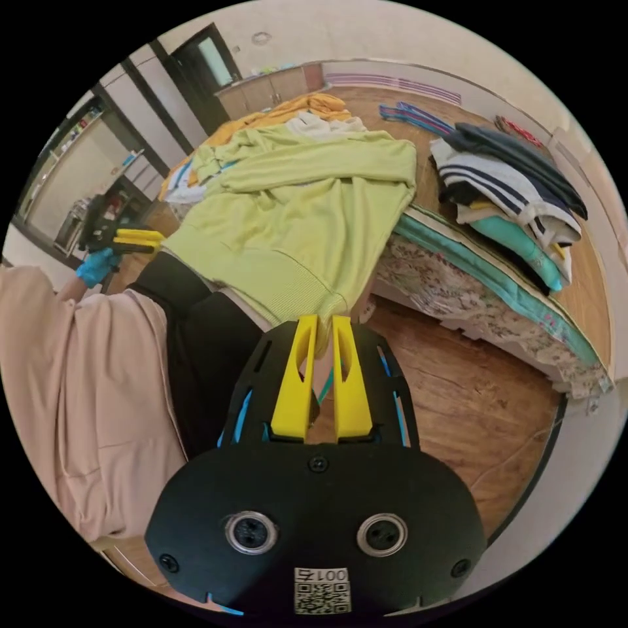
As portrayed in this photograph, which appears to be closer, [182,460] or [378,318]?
[182,460]

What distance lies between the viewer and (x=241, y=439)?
53 millimetres

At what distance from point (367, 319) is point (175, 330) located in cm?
74.8

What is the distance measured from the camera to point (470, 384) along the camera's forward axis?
65.4 centimetres

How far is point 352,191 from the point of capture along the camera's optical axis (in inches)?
11.13

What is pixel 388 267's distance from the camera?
473 mm

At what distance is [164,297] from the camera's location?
0.742 feet

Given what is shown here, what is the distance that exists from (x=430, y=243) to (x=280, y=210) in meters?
0.306

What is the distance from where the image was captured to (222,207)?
343 millimetres

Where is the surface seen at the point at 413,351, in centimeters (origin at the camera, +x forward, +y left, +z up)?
(75.8, -44.1, -14.9)

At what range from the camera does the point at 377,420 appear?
60mm

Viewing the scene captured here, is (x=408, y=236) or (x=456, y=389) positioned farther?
(x=456, y=389)

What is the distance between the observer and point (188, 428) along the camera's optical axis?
0.450 feet

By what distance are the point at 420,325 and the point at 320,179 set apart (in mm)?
745

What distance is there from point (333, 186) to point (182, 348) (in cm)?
35.7

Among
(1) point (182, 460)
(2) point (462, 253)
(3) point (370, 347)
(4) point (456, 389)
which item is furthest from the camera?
(4) point (456, 389)

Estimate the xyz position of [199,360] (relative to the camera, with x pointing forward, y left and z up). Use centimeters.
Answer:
(17.1, 12.5, -4.4)

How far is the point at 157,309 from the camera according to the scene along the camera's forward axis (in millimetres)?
200

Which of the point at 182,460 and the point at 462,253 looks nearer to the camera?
the point at 182,460

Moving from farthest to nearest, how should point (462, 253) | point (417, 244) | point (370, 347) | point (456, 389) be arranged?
point (456, 389) > point (417, 244) > point (462, 253) > point (370, 347)

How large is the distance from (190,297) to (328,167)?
1.224 ft

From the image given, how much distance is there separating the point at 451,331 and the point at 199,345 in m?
0.969

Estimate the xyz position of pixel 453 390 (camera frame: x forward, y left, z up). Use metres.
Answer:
(0.667, -0.636, -0.330)
